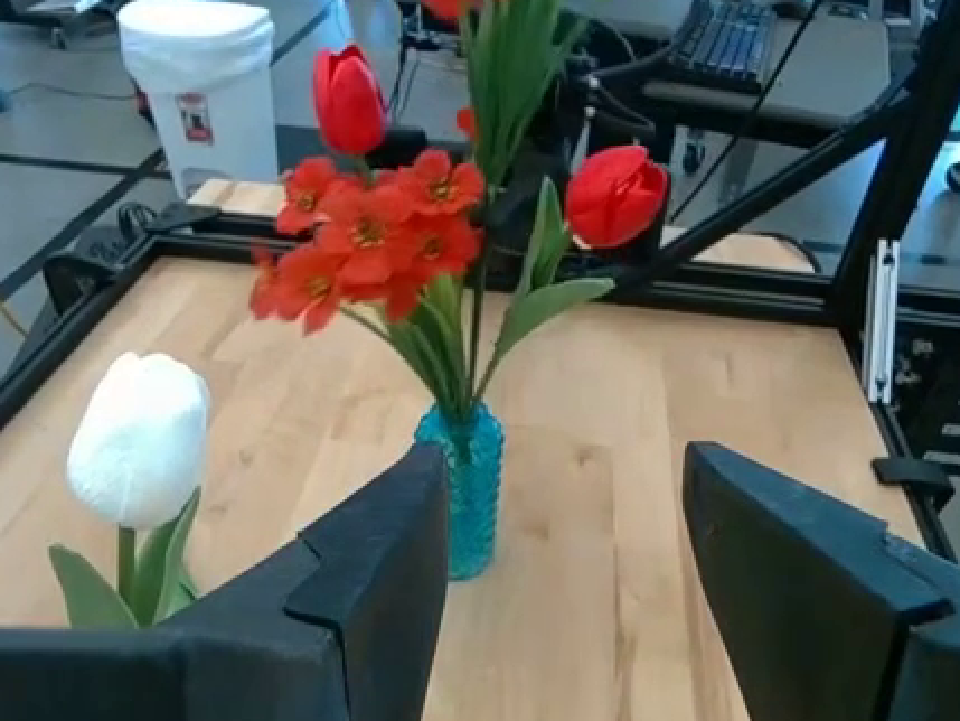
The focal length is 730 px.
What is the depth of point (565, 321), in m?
0.743
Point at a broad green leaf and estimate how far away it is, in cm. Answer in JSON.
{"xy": [97, 610], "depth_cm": 18.9}
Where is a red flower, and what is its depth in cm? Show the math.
Location: (618, 182)
Edges: (576, 233), (647, 162)
Size in the image = sqrt((647 - 576)**2 + (233 - 162)**2) = 100 px
Real size ~ 3.9 cm
Depth = focal length * real size / size in the image = 730 * 3.9 / 100 = 28.5 cm
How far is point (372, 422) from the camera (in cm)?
60.6
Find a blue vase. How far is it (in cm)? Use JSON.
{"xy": [471, 439], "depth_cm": 43.2}
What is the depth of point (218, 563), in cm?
49.2
